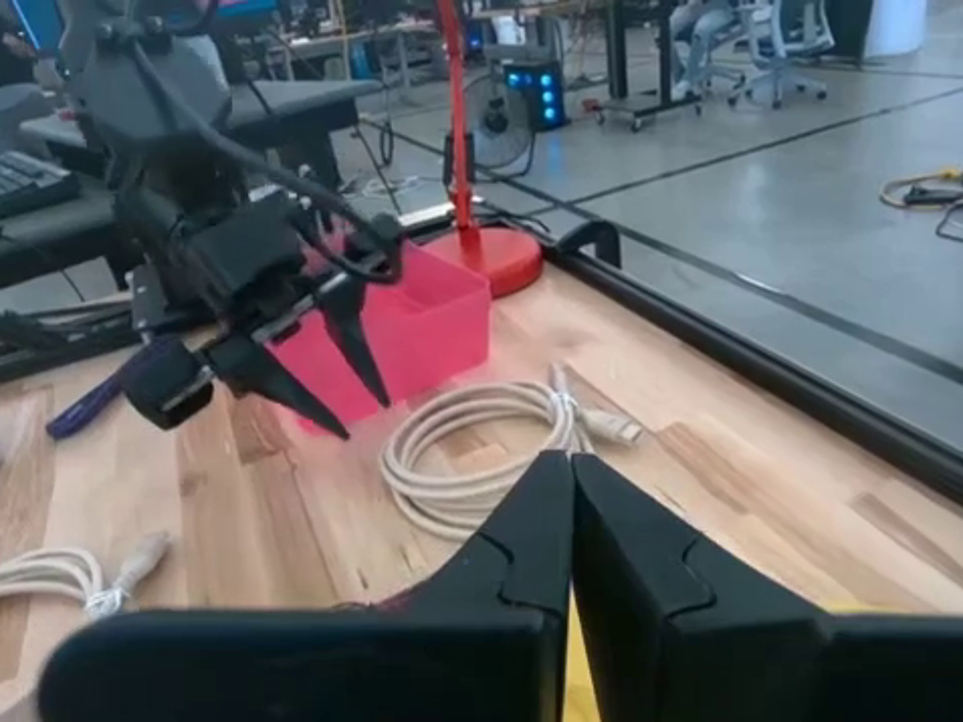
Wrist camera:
[request] side-to-side offset of the pink bin at x=437, y=355 from fingertips
[reply] 6.7 centimeters to the left
